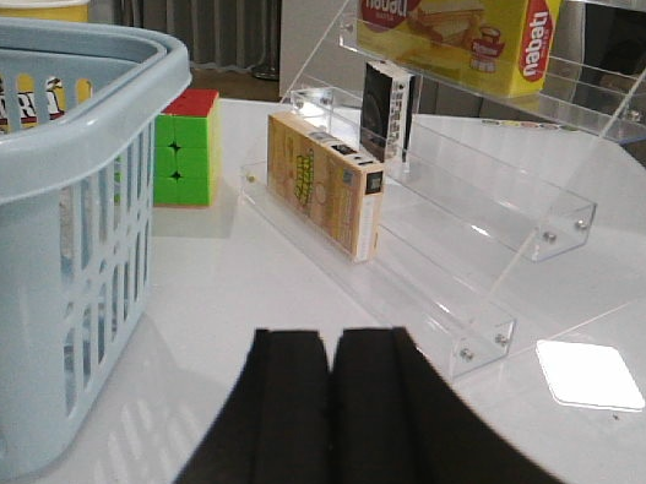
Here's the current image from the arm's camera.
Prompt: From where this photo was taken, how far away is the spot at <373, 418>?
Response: 8.8cm.

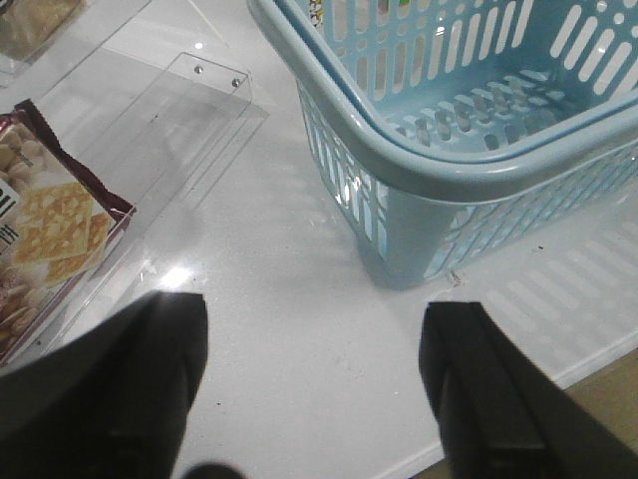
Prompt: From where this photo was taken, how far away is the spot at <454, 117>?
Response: 46.4cm.

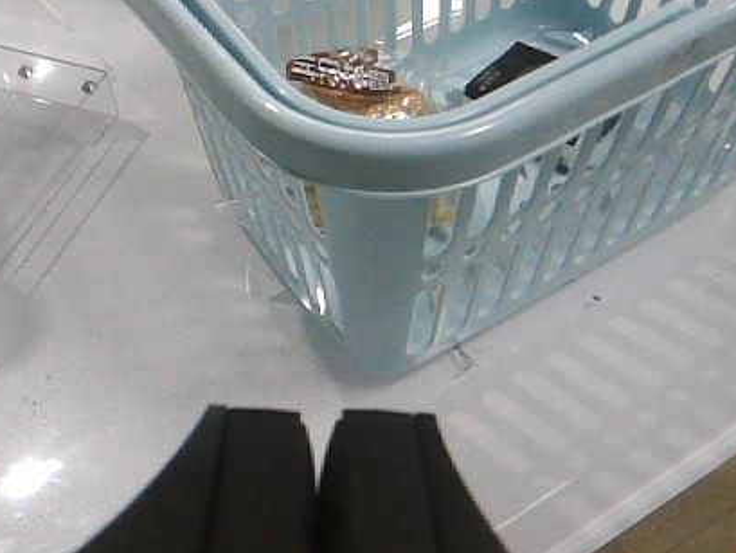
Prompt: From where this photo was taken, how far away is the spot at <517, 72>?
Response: 49.9cm.

